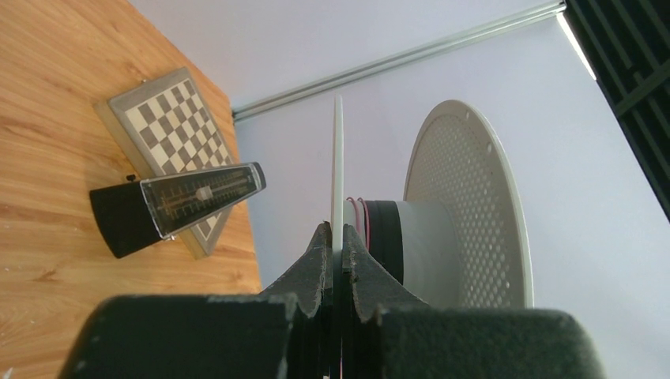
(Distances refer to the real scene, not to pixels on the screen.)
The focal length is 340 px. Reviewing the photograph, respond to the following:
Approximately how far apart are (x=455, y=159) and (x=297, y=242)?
0.762m

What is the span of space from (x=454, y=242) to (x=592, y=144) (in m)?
0.838

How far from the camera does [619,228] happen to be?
29.61 inches

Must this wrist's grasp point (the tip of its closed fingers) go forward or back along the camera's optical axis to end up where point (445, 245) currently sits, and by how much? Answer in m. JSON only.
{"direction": "forward", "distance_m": 0.030}

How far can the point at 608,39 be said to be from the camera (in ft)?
7.579

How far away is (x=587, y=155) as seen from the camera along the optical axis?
0.801 metres

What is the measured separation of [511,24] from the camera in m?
0.902

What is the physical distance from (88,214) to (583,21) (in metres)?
3.194

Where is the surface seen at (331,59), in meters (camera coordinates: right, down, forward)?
(-0.026, -0.355, 0.910)

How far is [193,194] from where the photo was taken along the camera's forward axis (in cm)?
42.5

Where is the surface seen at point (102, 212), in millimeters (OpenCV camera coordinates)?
(-291, 24, 412)

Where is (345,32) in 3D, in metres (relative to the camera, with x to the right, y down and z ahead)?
(0.011, -0.389, 0.828)

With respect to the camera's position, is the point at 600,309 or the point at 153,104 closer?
the point at 153,104

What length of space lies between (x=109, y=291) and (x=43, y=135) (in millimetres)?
193

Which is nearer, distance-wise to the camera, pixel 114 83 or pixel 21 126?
pixel 21 126

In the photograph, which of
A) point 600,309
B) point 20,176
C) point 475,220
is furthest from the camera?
point 600,309

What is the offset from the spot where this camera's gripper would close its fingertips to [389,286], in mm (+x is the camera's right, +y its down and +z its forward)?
(13, 6, -65)

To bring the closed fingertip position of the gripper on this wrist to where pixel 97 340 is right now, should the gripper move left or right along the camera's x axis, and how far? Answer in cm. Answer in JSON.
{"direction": "left", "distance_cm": 2.1}

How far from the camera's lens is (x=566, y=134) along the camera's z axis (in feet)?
2.699

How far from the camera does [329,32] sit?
81.5cm

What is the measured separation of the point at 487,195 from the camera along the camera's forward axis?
0.156m

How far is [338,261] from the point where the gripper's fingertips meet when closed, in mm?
47

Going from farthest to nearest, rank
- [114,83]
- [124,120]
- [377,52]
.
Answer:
1. [377,52]
2. [114,83]
3. [124,120]

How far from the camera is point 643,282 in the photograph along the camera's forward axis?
721 mm

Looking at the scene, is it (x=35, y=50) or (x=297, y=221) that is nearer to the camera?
(x=35, y=50)

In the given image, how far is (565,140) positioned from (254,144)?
818 millimetres

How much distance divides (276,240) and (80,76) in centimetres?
57.9
